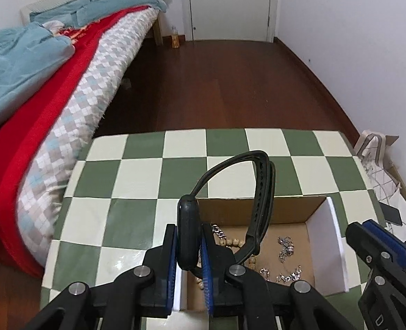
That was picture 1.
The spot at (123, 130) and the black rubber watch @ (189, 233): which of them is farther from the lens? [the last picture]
The spot at (123, 130)
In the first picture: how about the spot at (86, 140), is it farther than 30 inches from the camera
No
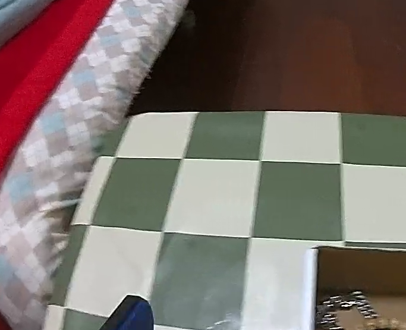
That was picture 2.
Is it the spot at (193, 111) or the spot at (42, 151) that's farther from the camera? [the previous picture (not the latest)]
The spot at (193, 111)
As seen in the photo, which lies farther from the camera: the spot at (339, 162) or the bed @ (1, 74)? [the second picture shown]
The bed @ (1, 74)
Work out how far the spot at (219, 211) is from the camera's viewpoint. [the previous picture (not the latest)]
Roughly 9.7 inches
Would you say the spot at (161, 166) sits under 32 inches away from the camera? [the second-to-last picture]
Yes
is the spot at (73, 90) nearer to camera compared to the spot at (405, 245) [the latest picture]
No
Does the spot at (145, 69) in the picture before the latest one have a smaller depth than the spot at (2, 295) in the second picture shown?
No
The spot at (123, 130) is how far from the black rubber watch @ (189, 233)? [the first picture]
Roughly 41.8 inches
